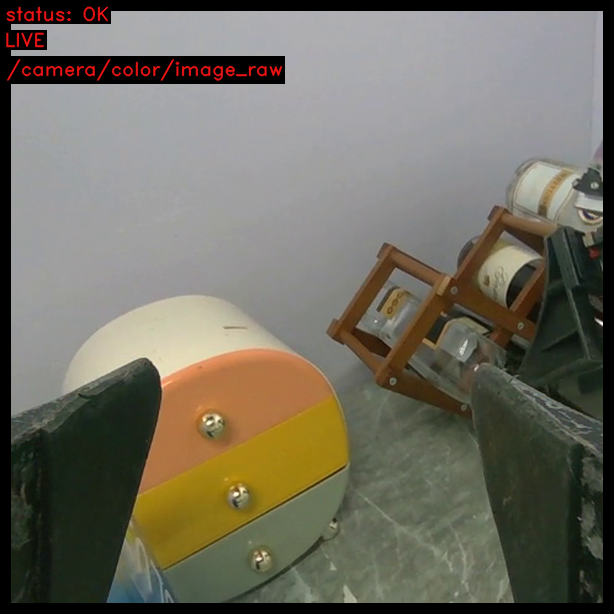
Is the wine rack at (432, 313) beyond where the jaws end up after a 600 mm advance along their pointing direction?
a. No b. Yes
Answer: a.
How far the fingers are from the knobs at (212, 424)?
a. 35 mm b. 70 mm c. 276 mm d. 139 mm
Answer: c.
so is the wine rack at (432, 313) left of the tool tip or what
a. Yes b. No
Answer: b.
